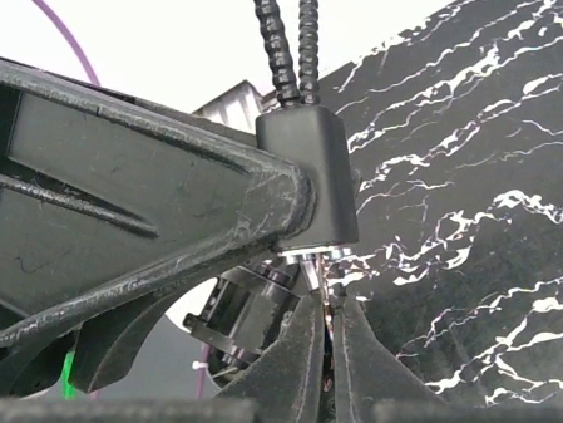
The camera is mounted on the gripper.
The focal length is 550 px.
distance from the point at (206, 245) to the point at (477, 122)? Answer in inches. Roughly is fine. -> 19 inches
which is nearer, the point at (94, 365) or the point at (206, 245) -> The point at (206, 245)
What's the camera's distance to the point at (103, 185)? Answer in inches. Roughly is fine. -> 5 inches
